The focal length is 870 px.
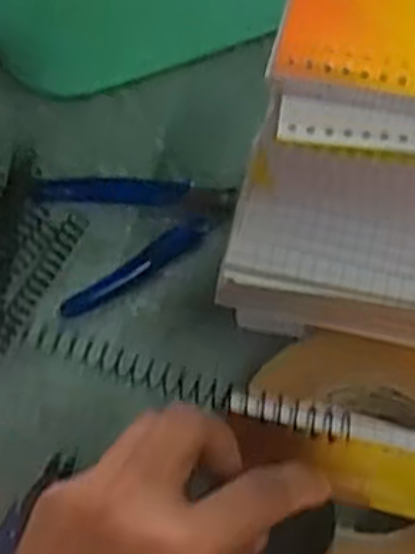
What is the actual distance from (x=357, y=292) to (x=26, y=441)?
0.647 ft

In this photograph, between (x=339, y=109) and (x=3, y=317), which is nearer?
(x=339, y=109)

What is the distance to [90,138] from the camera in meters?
0.542

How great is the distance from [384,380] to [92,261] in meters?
0.182

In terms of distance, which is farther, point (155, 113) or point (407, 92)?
point (155, 113)

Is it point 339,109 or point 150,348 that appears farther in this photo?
point 150,348

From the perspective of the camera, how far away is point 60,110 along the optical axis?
552mm

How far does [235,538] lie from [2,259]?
0.281 m

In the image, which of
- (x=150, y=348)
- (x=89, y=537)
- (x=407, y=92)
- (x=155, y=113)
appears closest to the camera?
(x=89, y=537)

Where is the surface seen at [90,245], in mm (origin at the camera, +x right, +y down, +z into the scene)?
(-66, -17, 509)

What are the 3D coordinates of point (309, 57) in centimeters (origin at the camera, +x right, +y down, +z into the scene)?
(3.5, -7.3, 30.6)

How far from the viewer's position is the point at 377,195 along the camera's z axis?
0.366m

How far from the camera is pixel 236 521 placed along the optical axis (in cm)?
27.1

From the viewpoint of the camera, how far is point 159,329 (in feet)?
1.589

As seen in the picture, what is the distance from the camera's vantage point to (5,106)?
0.552m

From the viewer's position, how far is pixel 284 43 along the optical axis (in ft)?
1.014

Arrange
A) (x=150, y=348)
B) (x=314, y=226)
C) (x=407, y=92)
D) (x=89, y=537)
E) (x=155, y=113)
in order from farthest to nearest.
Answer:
(x=155, y=113), (x=150, y=348), (x=314, y=226), (x=407, y=92), (x=89, y=537)

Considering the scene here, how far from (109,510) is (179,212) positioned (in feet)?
0.885

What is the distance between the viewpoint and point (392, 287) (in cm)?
36.8

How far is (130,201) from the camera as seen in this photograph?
52.4 centimetres

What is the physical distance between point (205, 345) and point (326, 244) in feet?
0.423

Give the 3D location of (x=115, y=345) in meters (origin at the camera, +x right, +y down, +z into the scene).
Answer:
(-0.050, 0.038, 0.482)

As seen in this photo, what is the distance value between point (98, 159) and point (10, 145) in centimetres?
5.2
